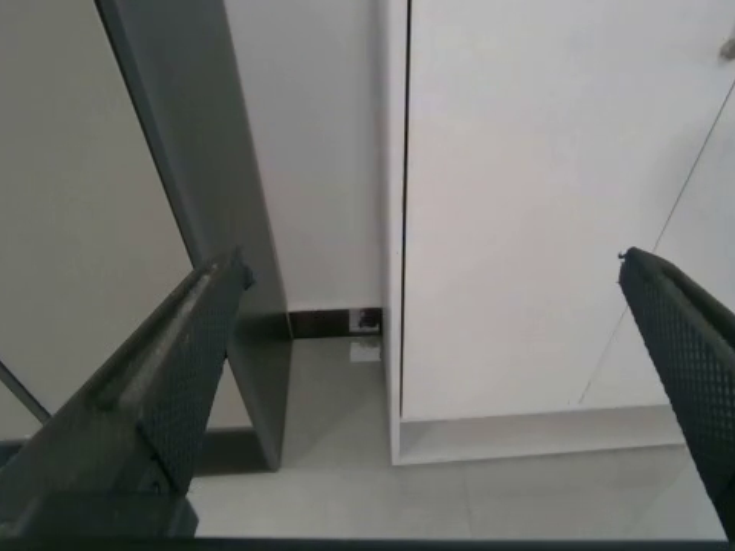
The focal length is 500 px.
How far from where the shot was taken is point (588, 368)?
531 mm

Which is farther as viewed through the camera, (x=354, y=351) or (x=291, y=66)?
(x=354, y=351)

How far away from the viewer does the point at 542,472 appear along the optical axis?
65.7 centimetres

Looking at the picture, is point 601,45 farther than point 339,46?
No

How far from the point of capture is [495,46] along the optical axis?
29.6 cm

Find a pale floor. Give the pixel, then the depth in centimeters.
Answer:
(521, 505), 63.0 centimeters

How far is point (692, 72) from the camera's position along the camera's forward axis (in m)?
0.308

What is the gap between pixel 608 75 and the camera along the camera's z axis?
309mm

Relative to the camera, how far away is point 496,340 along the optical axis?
491 mm

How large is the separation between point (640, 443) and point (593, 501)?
10.6 centimetres

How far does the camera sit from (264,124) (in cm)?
58.7

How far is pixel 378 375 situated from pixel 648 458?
0.399 metres

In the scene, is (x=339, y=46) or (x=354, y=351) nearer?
(x=339, y=46)

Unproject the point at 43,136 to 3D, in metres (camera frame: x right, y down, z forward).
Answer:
(-0.212, -0.091, 0.339)

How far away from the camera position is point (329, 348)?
0.803m

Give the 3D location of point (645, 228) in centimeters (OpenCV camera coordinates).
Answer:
(23.0, -3.9, 39.8)

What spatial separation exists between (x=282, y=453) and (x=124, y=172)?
458mm

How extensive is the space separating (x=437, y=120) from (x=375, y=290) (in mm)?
452
